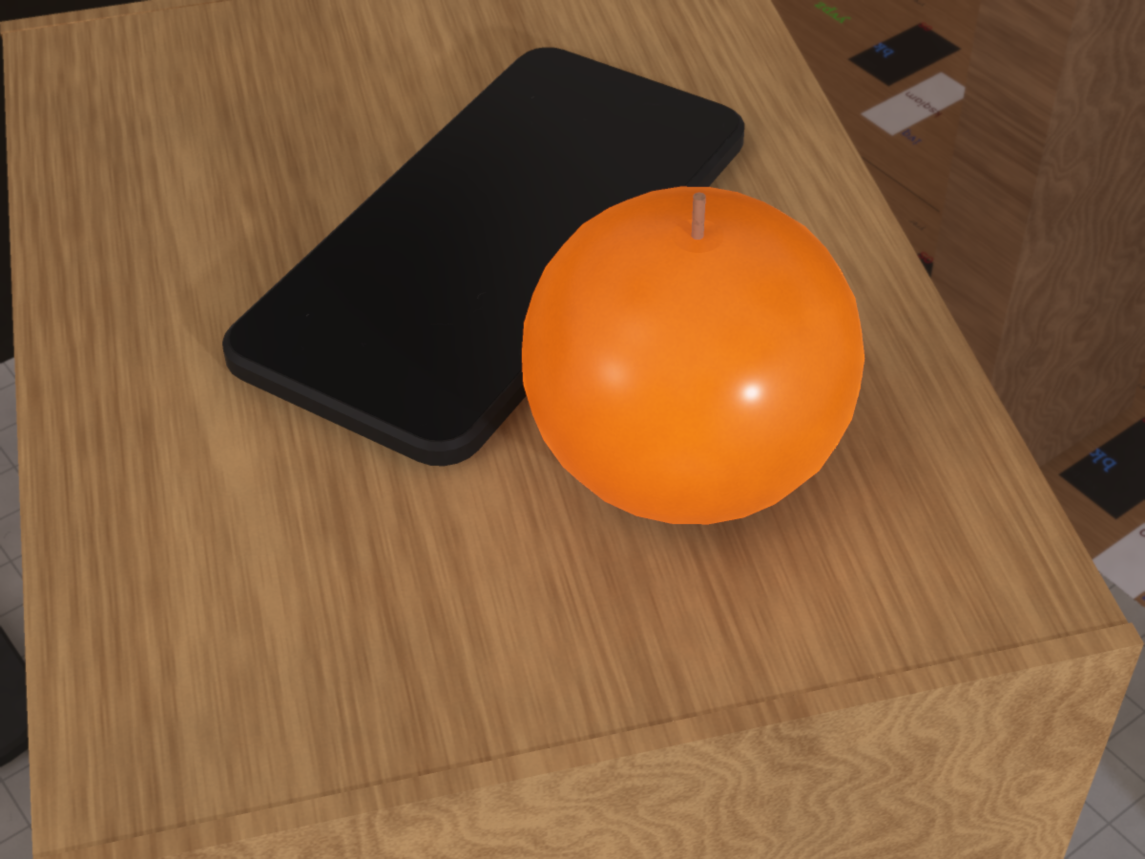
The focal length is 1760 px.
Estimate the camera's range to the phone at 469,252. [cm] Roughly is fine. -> Depth: 44 centimetres.
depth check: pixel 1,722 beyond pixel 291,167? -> Yes.
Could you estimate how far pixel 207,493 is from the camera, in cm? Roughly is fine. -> The camera is 40 centimetres from pixel 207,493.
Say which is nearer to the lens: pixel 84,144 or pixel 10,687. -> Pixel 84,144 is nearer.
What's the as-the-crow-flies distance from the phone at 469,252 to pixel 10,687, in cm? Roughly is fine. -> 40 centimetres or so.
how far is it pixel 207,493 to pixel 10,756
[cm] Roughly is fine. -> 38 centimetres
